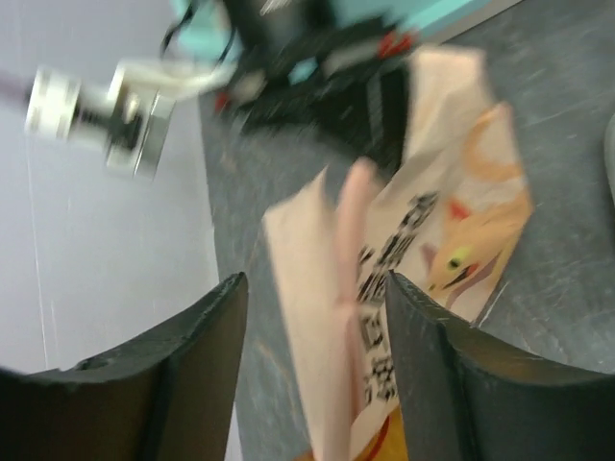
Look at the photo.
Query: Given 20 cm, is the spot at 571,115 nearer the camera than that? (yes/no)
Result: no
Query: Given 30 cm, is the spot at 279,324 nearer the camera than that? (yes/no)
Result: no
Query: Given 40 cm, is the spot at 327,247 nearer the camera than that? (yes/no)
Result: yes
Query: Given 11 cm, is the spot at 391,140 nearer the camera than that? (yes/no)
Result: no
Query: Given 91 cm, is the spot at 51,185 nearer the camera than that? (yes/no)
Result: yes
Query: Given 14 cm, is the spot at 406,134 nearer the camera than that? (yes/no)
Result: no
